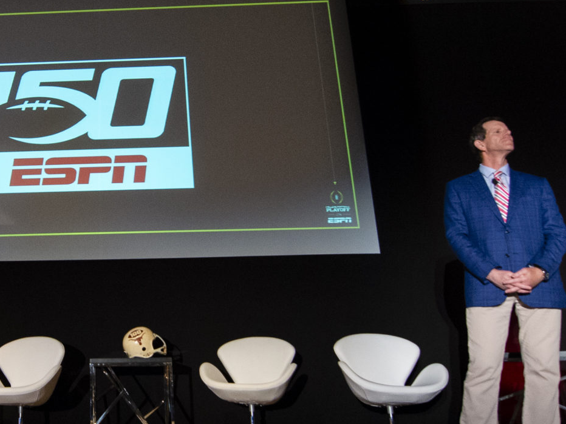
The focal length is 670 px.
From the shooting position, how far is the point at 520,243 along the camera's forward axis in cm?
324

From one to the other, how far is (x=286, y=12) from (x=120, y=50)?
127cm

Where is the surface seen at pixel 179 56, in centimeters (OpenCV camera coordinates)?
(-76, -113, 484)

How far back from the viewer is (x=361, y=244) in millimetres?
4898

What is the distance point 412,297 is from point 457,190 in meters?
1.73

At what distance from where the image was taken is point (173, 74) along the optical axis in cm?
478

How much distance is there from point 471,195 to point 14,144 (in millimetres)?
2897

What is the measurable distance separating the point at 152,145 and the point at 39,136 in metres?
0.80

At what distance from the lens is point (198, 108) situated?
15.6ft

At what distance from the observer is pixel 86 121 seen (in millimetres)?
4559

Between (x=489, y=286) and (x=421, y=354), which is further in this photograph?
(x=421, y=354)

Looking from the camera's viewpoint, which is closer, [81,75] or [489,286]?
[489,286]

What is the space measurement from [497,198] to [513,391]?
71.9 inches

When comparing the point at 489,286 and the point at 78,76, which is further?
the point at 78,76

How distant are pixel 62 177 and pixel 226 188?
114 cm

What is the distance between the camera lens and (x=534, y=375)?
3142mm

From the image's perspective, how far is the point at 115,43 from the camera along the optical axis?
4764 mm

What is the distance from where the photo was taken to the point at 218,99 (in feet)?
15.8

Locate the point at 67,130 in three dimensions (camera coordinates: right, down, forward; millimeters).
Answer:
(-1509, -582, 4509)

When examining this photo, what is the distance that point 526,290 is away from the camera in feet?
10.2

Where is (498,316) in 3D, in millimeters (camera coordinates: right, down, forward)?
(821, 427, 3110)
